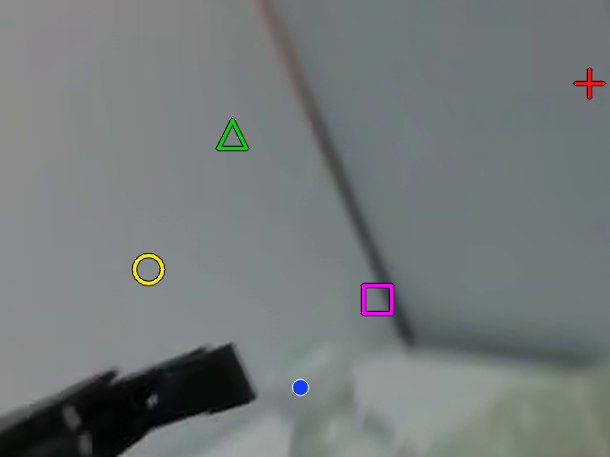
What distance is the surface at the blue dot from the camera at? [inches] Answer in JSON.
{"answer_in": 17.7}

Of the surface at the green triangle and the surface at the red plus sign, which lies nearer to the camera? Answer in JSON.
{"answer": "surface at the red plus sign"}

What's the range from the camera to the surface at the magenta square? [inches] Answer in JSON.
{"answer_in": 40.5}

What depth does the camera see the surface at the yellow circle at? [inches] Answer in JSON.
{"answer_in": 36.8}

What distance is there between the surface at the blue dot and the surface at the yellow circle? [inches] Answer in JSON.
{"answer_in": 19.7}

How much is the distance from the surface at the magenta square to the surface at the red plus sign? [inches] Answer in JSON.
{"answer_in": 15.1}

